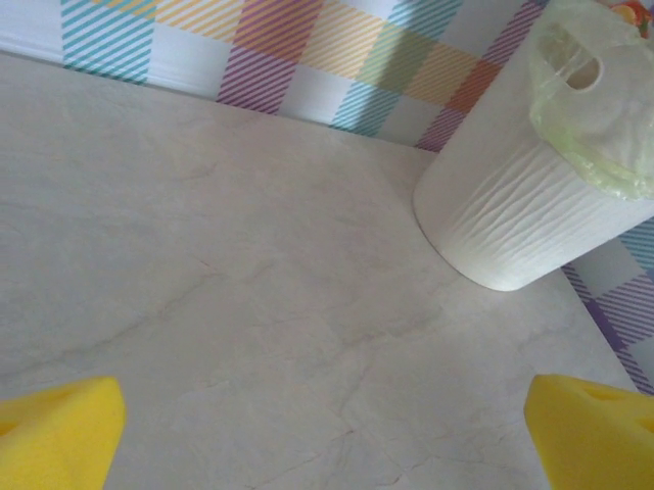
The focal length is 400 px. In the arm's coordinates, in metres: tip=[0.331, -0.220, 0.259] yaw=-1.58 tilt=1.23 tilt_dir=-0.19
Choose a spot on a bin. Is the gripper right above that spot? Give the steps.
Bin: pixel (511, 214)
Spot straight below the gripper: below the image
Gap right in the image ≈ 0.289 m
Gap up in the image ≈ 0.288 m
Image right, in the arm's axes = (cos(yaw), sin(yaw)) = (cos(-1.58), sin(-1.58)) = (-0.009, -1.000)
Image up, in the arm's axes = (-sin(yaw), cos(yaw)) = (1.000, -0.009)
Move = gap right × image right + gap up × image up = 0.289 × (-0.009, -1.000) + 0.288 × (1.000, -0.009) = (0.285, -0.292) m
Target = tip + move = (0.331, -0.220) + (0.285, -0.292) = (0.616, -0.512) m
Length of the move = √(0.285² + (-0.292)²) = 0.408 m
Lined up (within 0.02 m)? 0.408 ≥ 0.02, so no
